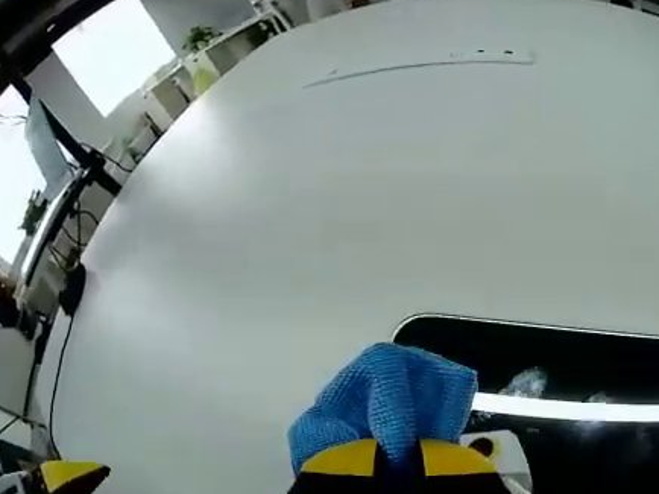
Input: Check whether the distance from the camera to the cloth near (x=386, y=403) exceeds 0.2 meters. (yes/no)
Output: no
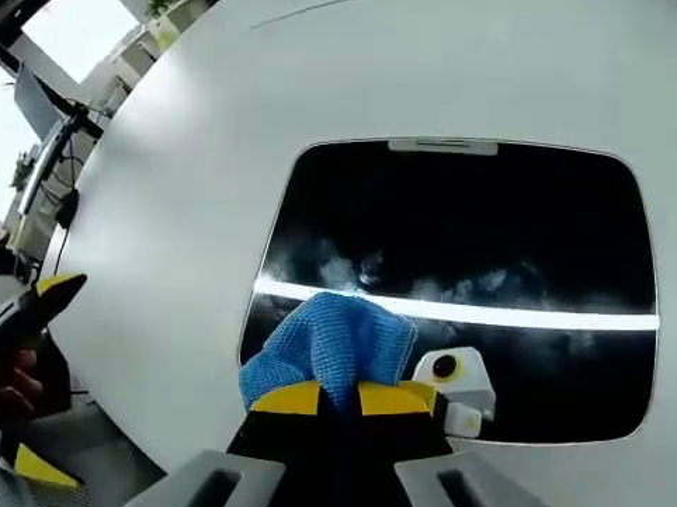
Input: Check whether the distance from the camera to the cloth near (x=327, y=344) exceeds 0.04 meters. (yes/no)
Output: yes
